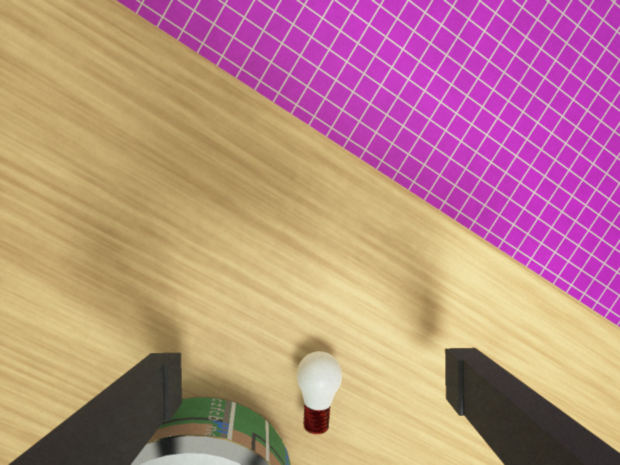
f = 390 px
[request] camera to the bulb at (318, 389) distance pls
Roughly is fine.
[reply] Its depth is about 16 cm.
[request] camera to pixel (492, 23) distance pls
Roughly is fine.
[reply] Its depth is about 84 cm.
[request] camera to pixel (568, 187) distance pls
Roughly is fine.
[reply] Its depth is about 92 cm.
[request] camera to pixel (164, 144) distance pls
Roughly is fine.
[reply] Its depth is about 16 cm.
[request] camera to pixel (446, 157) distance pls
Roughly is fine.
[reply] Its depth is about 87 cm.
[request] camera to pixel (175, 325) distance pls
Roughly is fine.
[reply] Its depth is about 17 cm.
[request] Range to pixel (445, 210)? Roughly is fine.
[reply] Looks like 89 cm.
